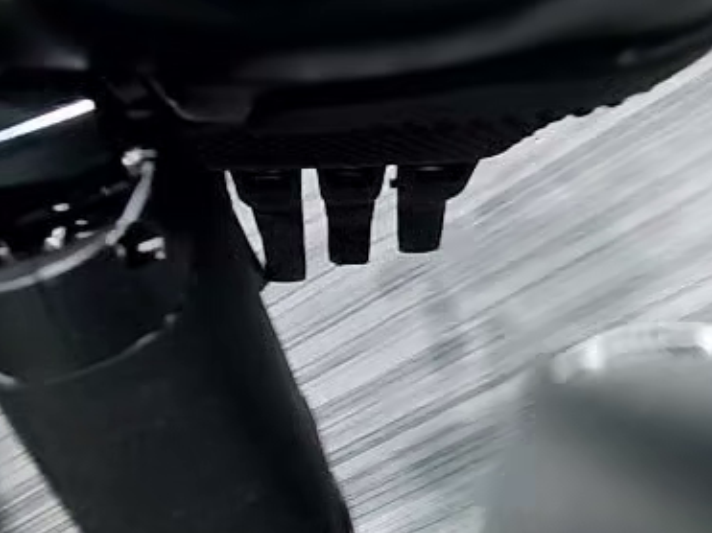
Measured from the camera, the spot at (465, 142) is 7 centimeters away.
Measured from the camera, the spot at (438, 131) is 7 centimeters away.
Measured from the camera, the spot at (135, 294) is 6 centimeters away.
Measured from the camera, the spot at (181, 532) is 7 centimeters away.
